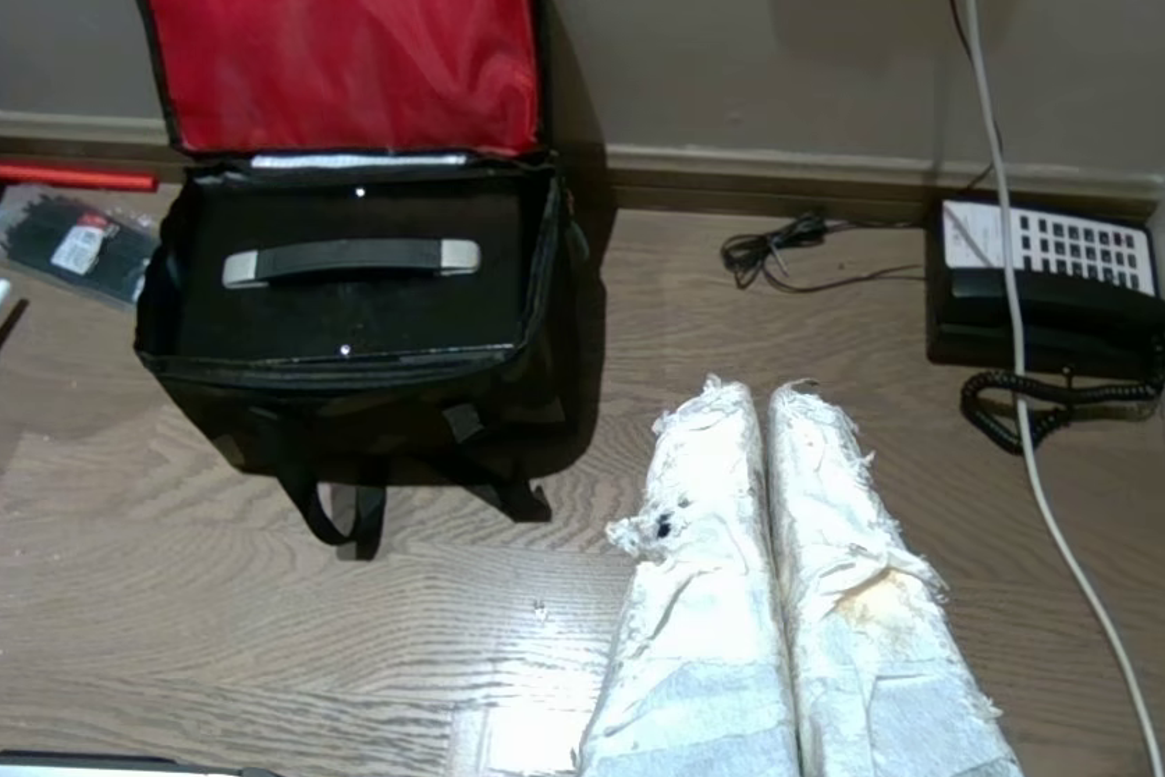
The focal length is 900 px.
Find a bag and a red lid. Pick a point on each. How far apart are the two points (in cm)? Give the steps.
Bag: pixel (359, 339), depth ≈ 68.3 cm
Red lid: pixel (316, 57), depth ≈ 69.6 cm
Gap in the image plane ≈ 22.5 cm
Depth gap = 69.6 − 68.3 = 1.3 cm
Distance = √(gap in the image plane² + depth gap²) = √(22.5² + 1.3²) = 22.5 cm
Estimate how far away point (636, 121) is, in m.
0.819
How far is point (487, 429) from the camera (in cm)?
70.1
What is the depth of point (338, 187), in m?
0.739
